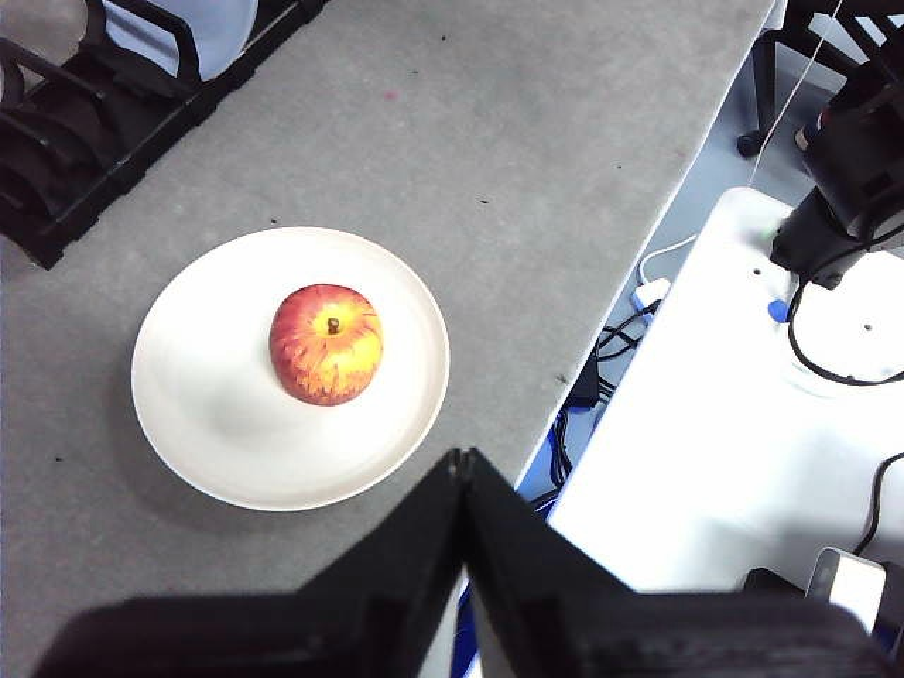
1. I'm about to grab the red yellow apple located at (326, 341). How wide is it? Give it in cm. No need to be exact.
Around 7 cm, I'd say.
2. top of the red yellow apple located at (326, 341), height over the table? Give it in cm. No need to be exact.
It reaches 5 cm.
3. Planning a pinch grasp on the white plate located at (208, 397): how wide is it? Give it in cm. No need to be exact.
I'd say 20 cm.
